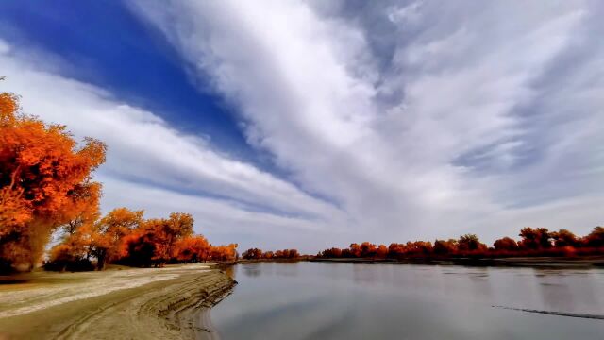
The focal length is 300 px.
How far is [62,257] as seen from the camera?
60.2m

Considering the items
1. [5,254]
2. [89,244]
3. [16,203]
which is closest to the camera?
[16,203]

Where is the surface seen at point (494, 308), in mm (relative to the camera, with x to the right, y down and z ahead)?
(17583, 12658, 27047)

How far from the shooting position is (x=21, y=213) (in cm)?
2872

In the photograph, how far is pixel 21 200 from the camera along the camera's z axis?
93.7 feet

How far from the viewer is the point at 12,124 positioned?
1163 inches

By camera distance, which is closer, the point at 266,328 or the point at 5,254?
the point at 266,328

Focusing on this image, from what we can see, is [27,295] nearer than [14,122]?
Yes

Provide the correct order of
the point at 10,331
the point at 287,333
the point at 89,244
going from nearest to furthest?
the point at 10,331 → the point at 287,333 → the point at 89,244

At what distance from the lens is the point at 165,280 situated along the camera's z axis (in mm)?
38562

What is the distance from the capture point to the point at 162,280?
36812 mm

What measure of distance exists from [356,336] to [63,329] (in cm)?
1568

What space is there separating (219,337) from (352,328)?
9.31 metres

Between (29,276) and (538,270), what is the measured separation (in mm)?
103307

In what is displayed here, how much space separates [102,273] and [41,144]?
33015mm

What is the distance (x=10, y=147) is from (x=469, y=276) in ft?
258

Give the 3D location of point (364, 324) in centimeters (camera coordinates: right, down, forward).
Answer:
(477, 1173, 2245)

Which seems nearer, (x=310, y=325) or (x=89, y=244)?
(x=310, y=325)

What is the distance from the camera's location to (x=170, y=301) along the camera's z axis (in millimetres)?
25422

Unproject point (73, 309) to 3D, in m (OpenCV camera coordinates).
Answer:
(-12.84, 7.81, 16.58)

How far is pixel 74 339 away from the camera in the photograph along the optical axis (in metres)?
11.7

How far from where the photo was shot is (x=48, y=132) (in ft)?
102

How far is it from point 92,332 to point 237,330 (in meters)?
10.1
